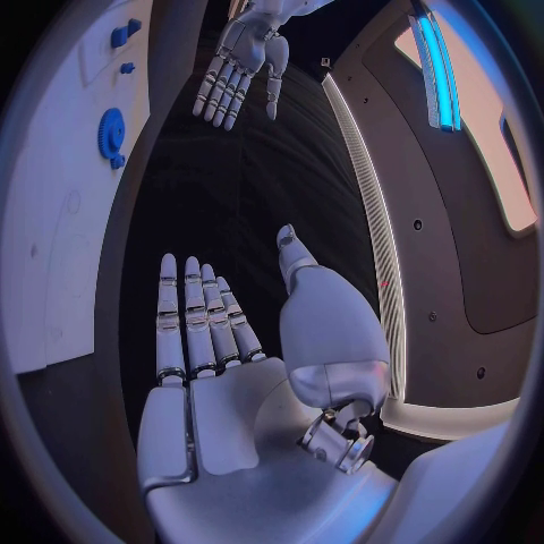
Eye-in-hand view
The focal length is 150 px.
**Question:** Say the depth of the spot at <317, 126>.
1: 1.35 meters
2: 0.75 meters
3: 2.44 meters
4: 4.41 meters
**Answer:** 1: 1.35 meters

**Question:** Say the depth of the spot at <312, 115>.
1: 1.35 meters
2: 0.20 meters
3: 0.38 meters
4: 0.71 meters
**Answer:** 1: 1.35 meters

**Question:** Say the depth of the spot at <315, 132>.
1: 0.61 meters
2: 1.28 meters
3: 2.70 meters
**Answer:** 2: 1.28 meters

**Question:** Say the depth of the spot at <307, 195>.
1: 1.01 meters
2: 2.68 meters
3: 1.65 meters
4: 0.62 meters
**Answer:** 1: 1.01 meters

**Question:** Say the depth of the spot at <292, 127>.
1: 1.09 meters
2: 0.75 meters
3: 0.51 meters
4: 0.35 meters
**Answer:** 1: 1.09 meters

**Question:** Say the depth of the spot at <329, 139>.
1: 1.41 meters
2: 2.05 meters
3: 2.99 meters
4: 4.34 meters
**Answer:** 1: 1.41 meters

**Question:** How far away does the spot at <328, 183> sit from the point where this was shot?
1: 1.19 meters
2: 12.39 meters
3: 5.68 meters
4: 2.60 meters
**Answer:** 1: 1.19 meters

